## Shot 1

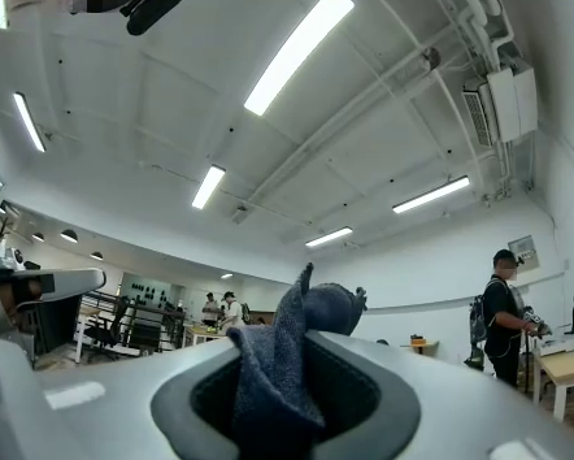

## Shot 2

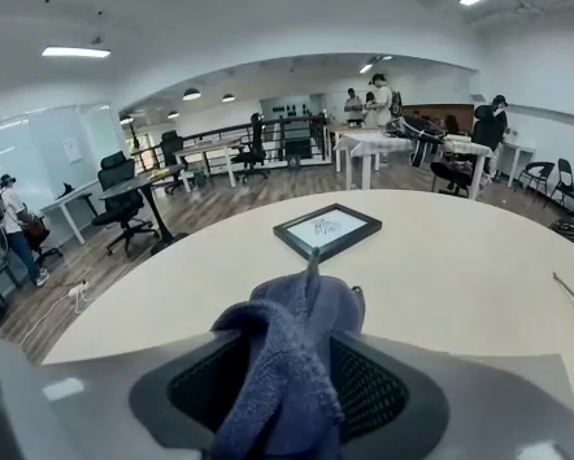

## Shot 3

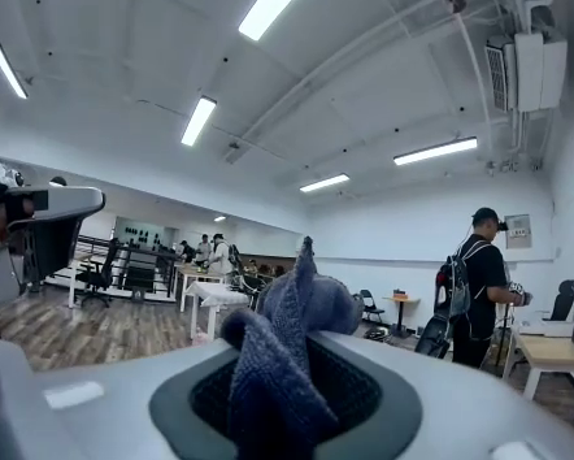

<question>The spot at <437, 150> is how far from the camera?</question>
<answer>2.17 m</answer>
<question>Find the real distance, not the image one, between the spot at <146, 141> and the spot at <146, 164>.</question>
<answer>0.51 m</answer>
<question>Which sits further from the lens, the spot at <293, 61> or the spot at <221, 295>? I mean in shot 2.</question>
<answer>the spot at <293, 61></answer>
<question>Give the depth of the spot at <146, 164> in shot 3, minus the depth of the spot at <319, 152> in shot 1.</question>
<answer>0.64 m</answer>
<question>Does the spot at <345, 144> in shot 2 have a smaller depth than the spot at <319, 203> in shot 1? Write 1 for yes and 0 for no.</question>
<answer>1</answer>
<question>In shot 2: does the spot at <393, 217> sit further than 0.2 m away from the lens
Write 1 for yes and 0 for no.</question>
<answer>1</answer>
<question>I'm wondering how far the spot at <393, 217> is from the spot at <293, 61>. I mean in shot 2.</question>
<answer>6.13 m</answer>
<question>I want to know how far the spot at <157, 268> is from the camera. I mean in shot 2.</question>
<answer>0.30 m</answer>
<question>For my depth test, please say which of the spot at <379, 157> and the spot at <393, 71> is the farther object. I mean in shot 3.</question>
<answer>the spot at <379, 157></answer>
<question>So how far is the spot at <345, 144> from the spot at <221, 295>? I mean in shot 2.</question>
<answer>2.07 m</answer>
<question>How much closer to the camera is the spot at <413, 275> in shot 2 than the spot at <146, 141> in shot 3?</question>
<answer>3.08 m</answer>
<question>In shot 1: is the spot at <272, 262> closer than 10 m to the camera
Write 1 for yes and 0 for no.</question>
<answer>1</answer>
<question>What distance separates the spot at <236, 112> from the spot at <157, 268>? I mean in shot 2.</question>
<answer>6.11 m</answer>
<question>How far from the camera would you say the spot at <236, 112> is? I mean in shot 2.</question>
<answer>5.14 m</answer>
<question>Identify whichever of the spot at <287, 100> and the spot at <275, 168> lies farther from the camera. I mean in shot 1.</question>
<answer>the spot at <275, 168></answer>
